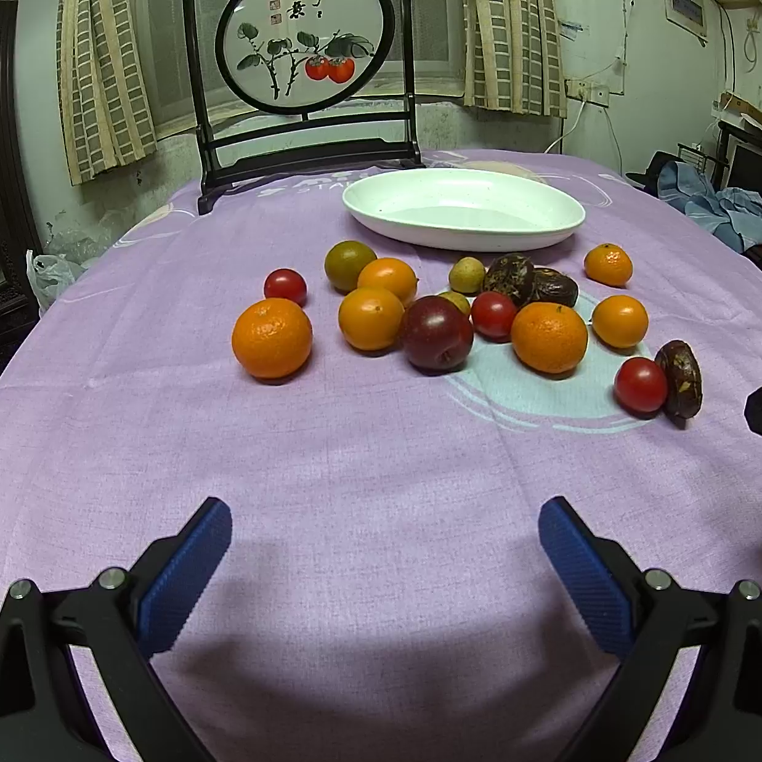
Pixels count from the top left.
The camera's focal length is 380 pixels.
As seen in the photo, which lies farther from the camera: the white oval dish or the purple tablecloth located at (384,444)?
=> The white oval dish
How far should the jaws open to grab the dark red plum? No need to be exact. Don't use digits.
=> Thirty-seven millimetres
